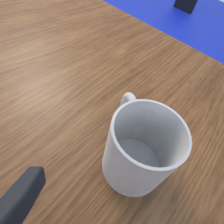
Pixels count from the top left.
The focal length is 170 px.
Depth of the mug from the viewer? Use inches. No need to be exact. Number only.
10

The mug: left or right of the hand?
right

